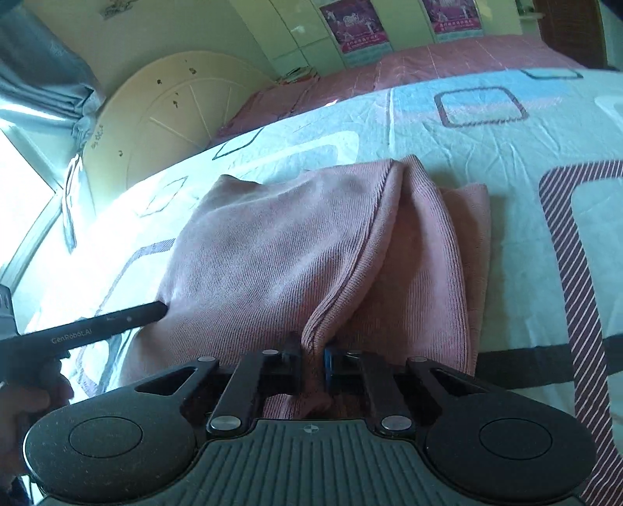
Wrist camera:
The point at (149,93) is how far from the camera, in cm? 107.1 cm
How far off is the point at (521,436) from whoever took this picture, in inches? 1.7 in
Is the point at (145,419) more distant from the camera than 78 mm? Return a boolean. False
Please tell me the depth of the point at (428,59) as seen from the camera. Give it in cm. 101.8 cm
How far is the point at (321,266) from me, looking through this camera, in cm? 14.4 cm
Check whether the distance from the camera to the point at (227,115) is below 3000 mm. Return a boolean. True
